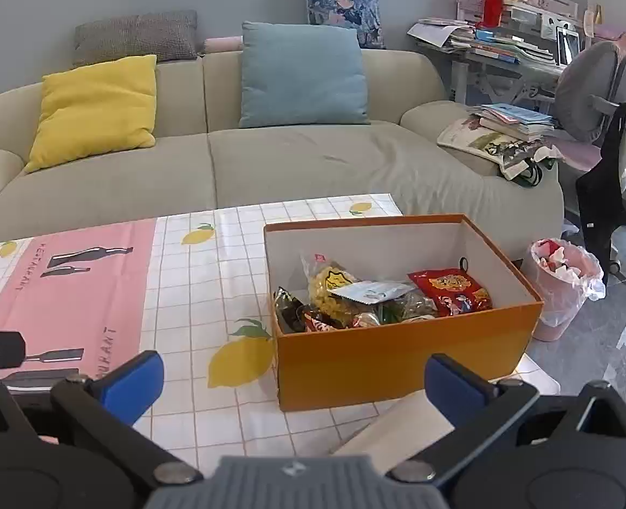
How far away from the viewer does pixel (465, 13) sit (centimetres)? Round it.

155

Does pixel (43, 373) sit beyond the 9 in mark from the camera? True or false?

true

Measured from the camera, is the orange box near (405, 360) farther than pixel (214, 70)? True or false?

false

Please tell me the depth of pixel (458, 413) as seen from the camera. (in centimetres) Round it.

10

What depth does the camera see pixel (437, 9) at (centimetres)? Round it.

155

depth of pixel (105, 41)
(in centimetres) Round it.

123

